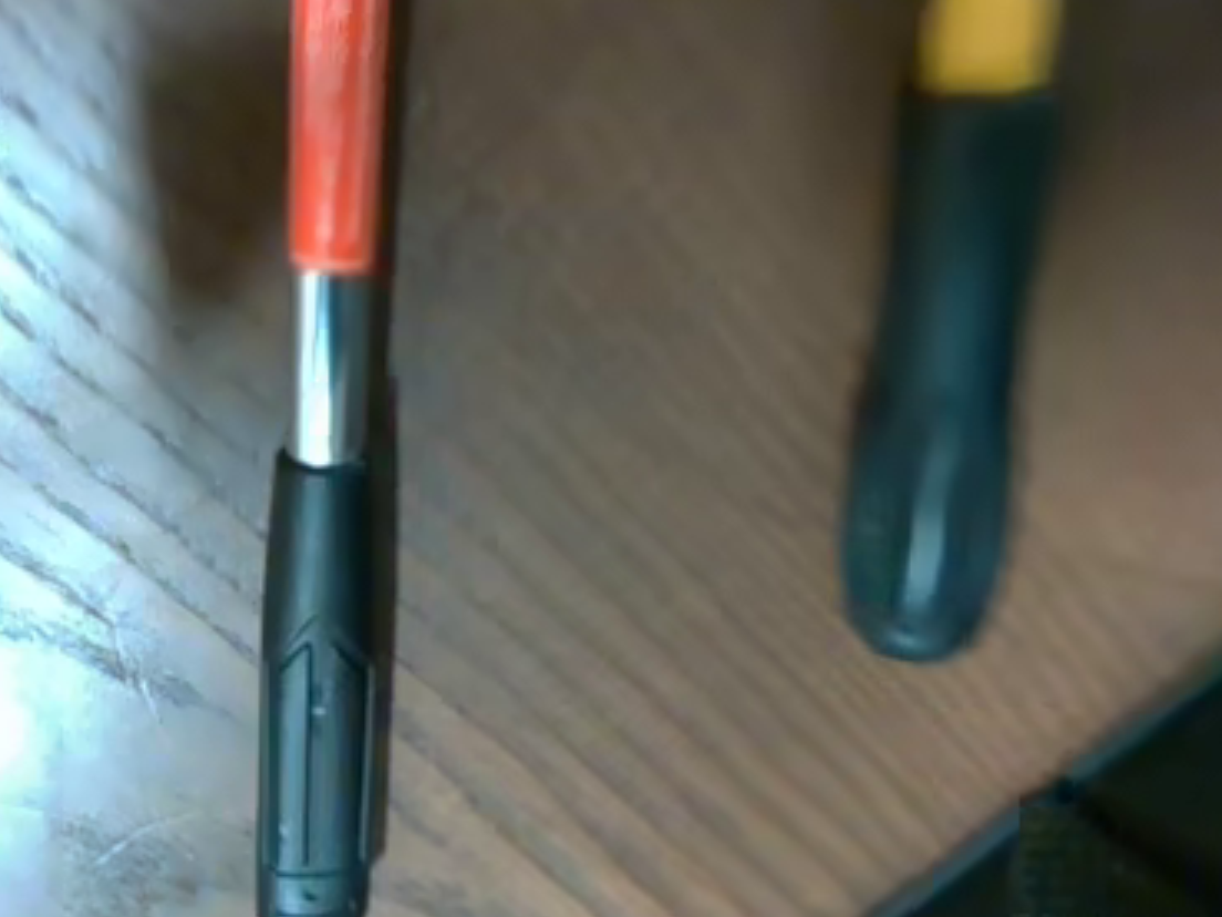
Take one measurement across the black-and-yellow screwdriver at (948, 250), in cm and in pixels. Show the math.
True size ≈ 1.7 cm
Endpoints: (889, 243), (1034, 262)
Apparent size = √((1034 − 889)² + (262 − 243)²) = 146 px
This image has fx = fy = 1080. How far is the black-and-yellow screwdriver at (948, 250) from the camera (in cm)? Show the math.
Depth = focal length × true size ÷ apparent size = 1080 × 1.7 ÷ 146 = 12.6 cm
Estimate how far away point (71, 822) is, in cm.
16.0
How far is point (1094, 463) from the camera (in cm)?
16.0
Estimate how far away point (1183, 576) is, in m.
0.172
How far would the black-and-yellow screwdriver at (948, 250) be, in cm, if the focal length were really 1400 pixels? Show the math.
Depth = focal length × true size ÷ apparent size = 1400 × 1.7 ÷ 146 = 16.3 cm
